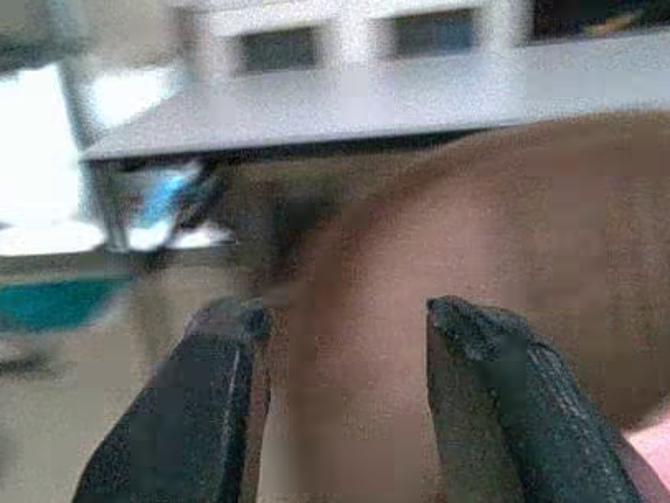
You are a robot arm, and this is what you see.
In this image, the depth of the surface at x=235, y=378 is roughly 7.1 centimetres.
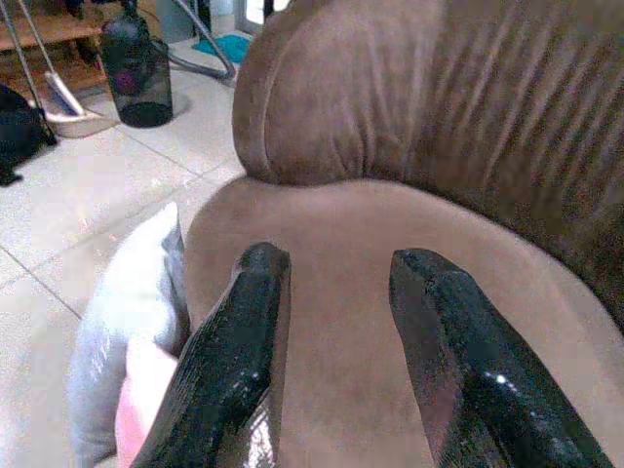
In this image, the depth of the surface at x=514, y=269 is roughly 56.7 centimetres.
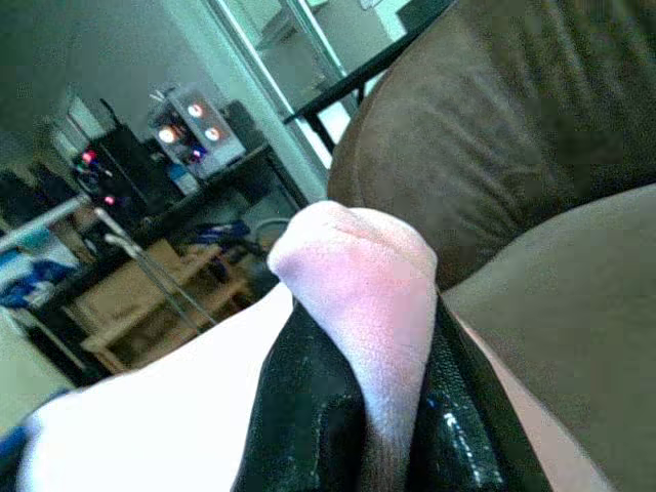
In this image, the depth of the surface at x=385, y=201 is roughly 55.9 centimetres.
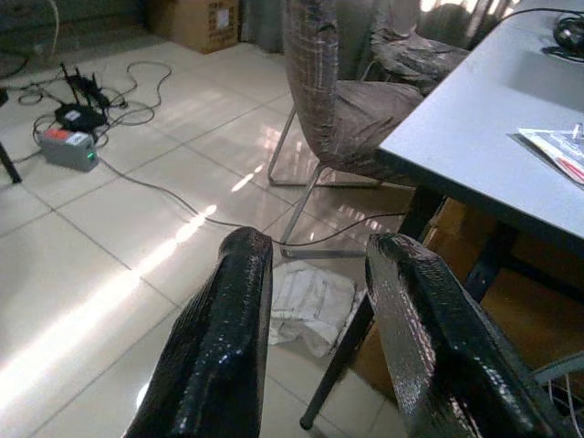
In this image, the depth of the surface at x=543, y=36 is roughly 67.7 centimetres.
